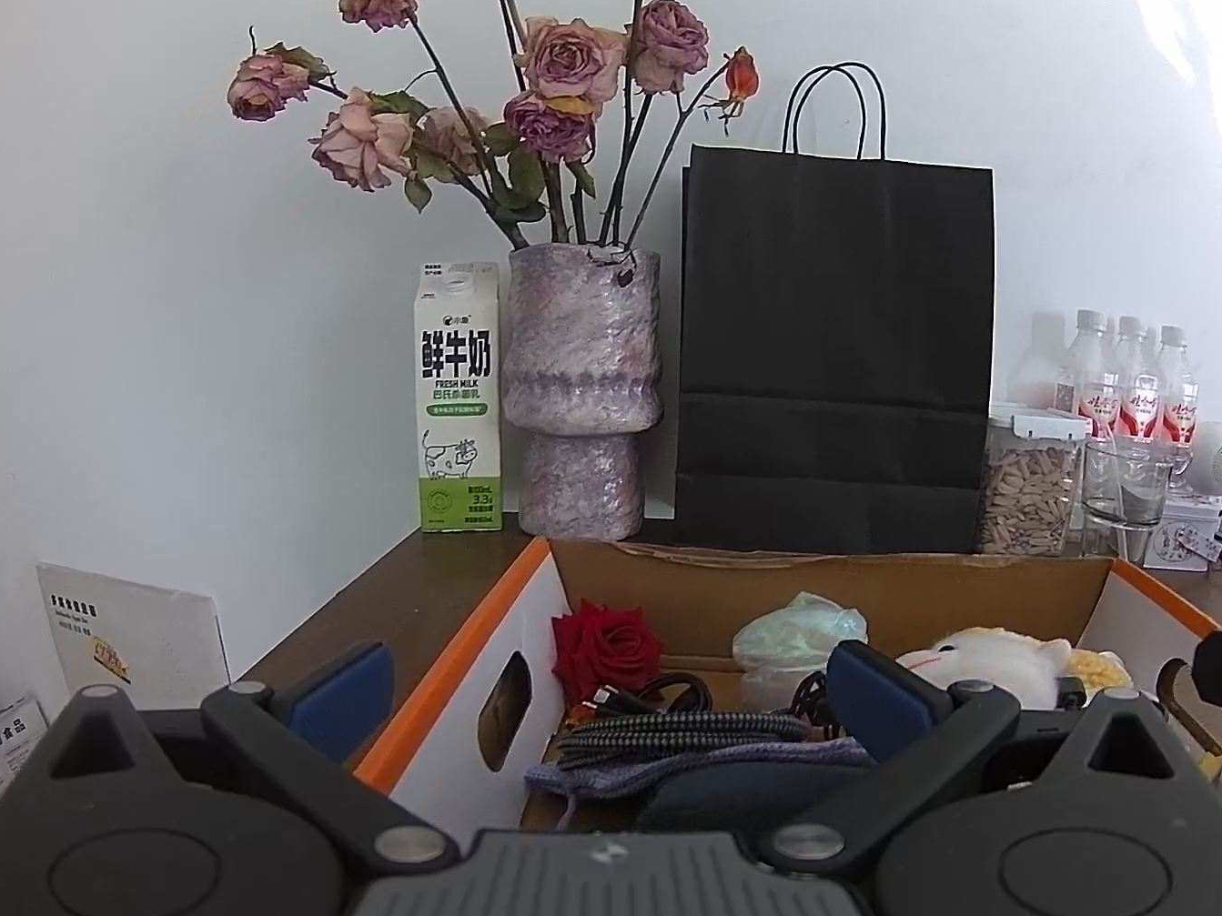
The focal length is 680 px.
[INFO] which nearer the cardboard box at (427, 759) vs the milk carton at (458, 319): the cardboard box
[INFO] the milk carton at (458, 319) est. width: 6.9 centimeters
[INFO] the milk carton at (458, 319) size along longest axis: 23.1 centimeters
